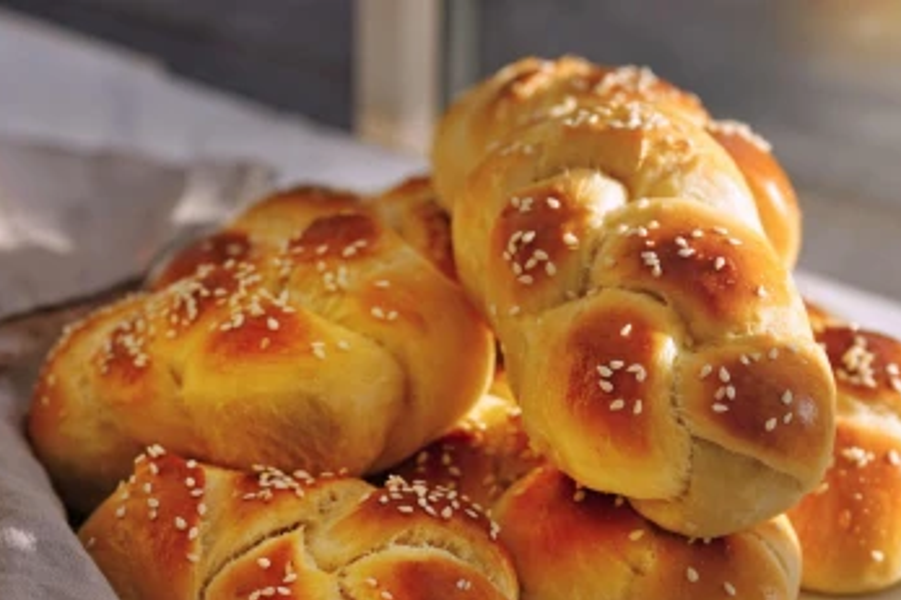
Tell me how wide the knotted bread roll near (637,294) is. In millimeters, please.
70 millimeters.
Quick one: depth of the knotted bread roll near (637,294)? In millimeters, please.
584 millimeters.
